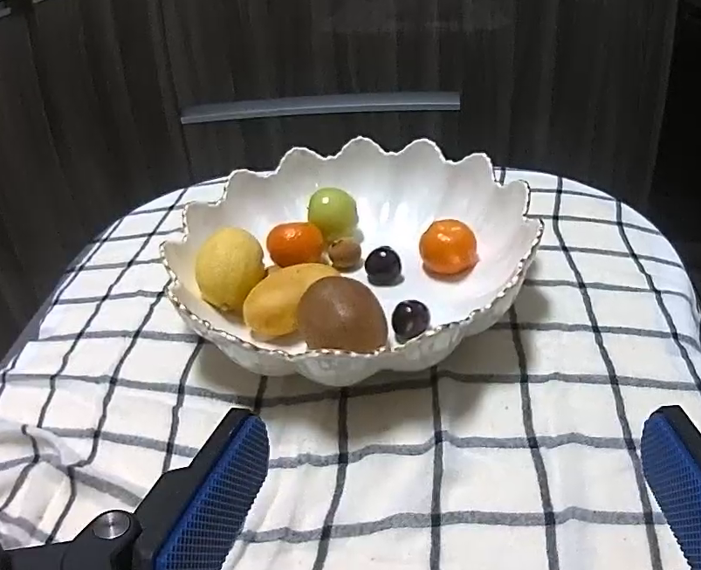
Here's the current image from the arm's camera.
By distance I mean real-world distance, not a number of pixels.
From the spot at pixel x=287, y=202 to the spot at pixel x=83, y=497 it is 32 cm.
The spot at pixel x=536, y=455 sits 29 cm from the camera.
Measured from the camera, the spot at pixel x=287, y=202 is 50 cm away.
